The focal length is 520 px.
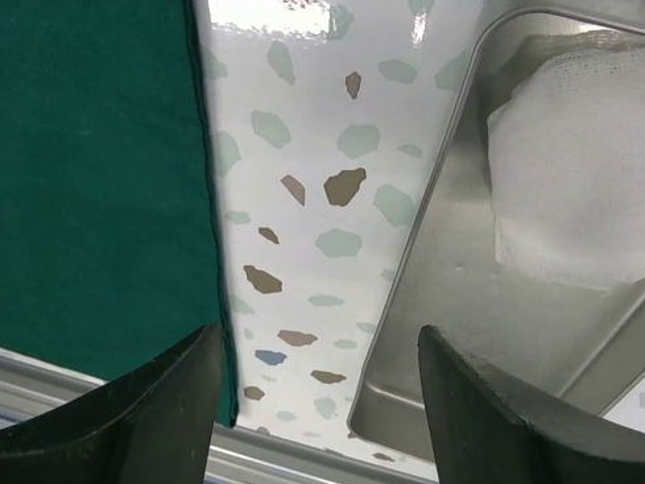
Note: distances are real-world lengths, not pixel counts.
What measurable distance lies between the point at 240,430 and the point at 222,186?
0.645ft

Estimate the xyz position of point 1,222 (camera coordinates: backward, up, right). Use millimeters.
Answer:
(-264, 10, -164)

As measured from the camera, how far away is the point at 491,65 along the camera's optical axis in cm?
15.1

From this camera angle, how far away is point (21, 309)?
0.316 metres

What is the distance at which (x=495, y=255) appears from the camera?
0.624 feet

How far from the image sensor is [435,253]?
0.650ft

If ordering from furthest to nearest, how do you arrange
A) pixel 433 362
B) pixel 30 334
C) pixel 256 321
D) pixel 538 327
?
pixel 30 334, pixel 256 321, pixel 538 327, pixel 433 362

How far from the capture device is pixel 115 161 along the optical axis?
214mm

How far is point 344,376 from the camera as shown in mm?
266

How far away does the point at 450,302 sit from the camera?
0.694 feet

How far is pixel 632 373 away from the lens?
17.2cm

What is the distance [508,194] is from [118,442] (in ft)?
0.426

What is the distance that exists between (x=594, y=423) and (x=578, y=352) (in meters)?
0.146

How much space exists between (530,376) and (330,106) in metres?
0.145

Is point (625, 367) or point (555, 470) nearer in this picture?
point (555, 470)

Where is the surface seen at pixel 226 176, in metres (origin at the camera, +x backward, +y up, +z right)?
(-0.206, 0.026, -0.038)

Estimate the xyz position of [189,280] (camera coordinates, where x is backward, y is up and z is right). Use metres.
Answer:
(-0.248, -0.018, -0.064)

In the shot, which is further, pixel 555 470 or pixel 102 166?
pixel 102 166

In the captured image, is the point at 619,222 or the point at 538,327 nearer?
the point at 619,222

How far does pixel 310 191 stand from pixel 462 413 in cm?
11.6

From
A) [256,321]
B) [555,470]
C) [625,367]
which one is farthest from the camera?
[256,321]

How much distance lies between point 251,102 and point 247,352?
0.146 meters

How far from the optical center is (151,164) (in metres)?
0.208
